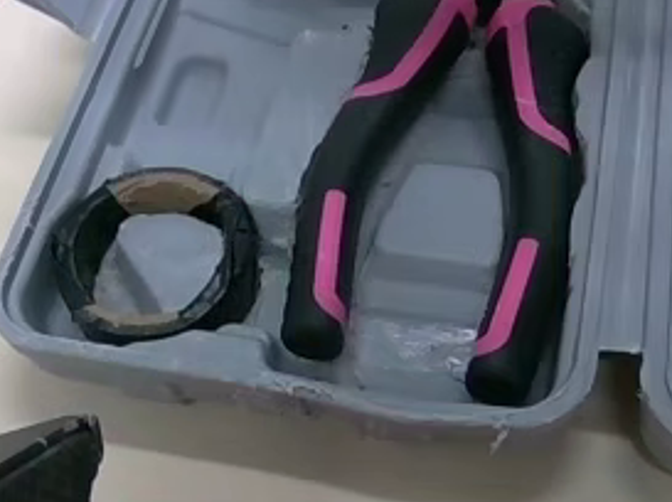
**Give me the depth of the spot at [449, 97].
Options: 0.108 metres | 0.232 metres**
0.232 metres

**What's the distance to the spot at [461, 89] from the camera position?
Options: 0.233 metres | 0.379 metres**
0.233 metres

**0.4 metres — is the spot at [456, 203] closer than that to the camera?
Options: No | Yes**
Yes

